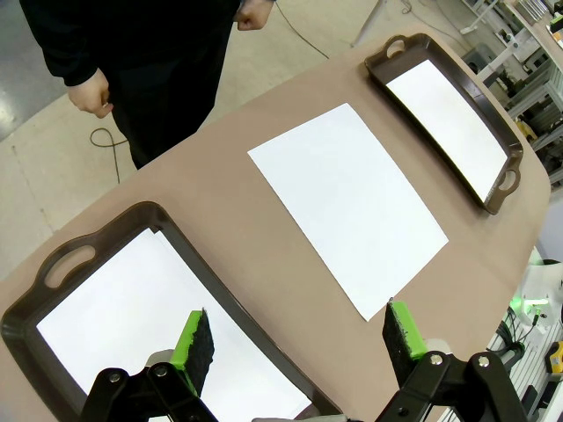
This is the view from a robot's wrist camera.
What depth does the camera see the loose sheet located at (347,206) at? 46.4 cm
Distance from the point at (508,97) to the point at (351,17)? 165.3 cm
